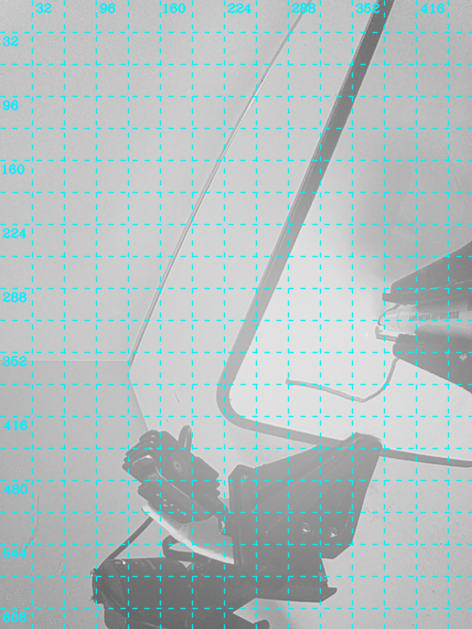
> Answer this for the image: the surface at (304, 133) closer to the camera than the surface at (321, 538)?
nope
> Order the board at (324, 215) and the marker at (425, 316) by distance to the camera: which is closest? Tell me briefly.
It looks like the marker is nearer.
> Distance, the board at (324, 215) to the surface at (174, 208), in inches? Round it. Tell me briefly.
The distance is about 21 inches.
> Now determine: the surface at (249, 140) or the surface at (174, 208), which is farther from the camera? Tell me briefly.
The surface at (174, 208) lies farther out.
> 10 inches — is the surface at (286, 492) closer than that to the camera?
yep
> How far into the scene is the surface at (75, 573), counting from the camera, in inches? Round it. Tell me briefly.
It's roughly 16 inches from the lens.
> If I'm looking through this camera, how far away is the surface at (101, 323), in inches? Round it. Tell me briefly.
28 inches, roughly.
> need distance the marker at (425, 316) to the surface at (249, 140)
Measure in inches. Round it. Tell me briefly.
About 19 inches apart.
